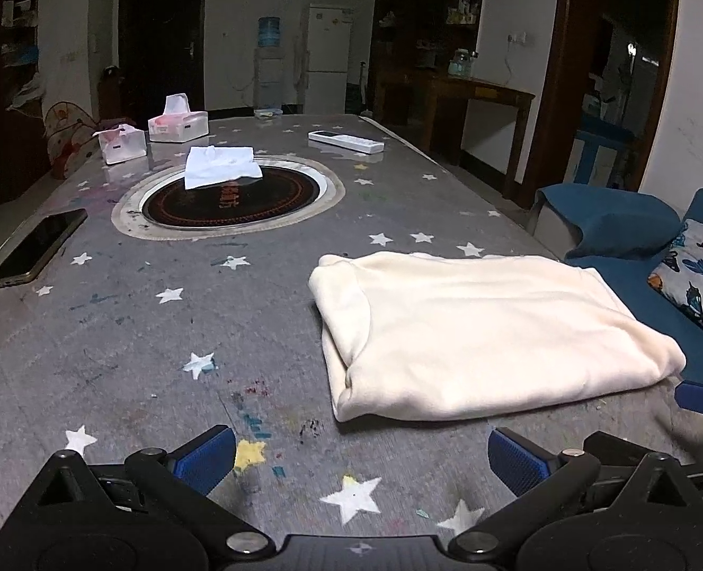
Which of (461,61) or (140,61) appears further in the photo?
(140,61)

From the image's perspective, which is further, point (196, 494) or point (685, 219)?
point (685, 219)

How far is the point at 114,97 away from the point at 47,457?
14.225ft

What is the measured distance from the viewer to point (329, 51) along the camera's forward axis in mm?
3795

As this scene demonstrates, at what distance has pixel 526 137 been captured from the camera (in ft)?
7.281

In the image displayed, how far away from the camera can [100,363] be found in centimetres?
22.3

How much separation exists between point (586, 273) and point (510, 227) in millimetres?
136

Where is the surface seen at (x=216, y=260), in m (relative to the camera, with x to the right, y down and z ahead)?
(-0.119, -0.024, 0.334)

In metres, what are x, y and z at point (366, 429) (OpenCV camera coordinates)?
(0.008, 0.076, 0.200)

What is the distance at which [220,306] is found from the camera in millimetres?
282

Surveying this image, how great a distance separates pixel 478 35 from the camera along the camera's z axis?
2.424m

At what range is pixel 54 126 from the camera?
277.4 cm

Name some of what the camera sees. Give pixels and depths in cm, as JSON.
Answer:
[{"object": "grey star-patterned table", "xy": [149, 343], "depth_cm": 24.3}, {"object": "white cloth", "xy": [223, 166], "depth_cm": 56.3}, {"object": "cream garment", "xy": [488, 332], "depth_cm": 23.6}, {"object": "phone", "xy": [37, 250], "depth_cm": 33.7}, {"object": "white remote", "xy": [347, 142], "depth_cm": 67.1}, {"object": "round black hotplate", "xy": [233, 200], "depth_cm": 47.0}]

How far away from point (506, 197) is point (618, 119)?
68.25 inches

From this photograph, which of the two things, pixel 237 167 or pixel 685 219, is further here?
pixel 685 219

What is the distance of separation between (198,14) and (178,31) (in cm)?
29.8

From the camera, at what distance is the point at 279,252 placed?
353 millimetres

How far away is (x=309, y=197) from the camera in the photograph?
478mm
